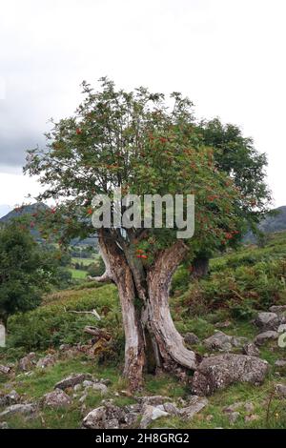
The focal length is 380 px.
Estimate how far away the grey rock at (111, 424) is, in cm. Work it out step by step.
Edge pixels: (104, 424), (119, 424)
Real size ≈ 33.4 cm
Size in the image = 119 − 104 = 15 px
Distance = focal length × real size ÷ size in the image = 380 × 33.4 ÷ 15 = 846.1 cm
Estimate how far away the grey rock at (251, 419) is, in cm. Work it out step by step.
Edge pixels: (244, 419), (258, 416)
Real size ≈ 29.7 cm
Size in the image = √((258 − 244)² + (419 − 416)²) = 14 px
Distance = focal length × real size ÷ size in the image = 380 × 29.7 ÷ 14 = 806.1 cm
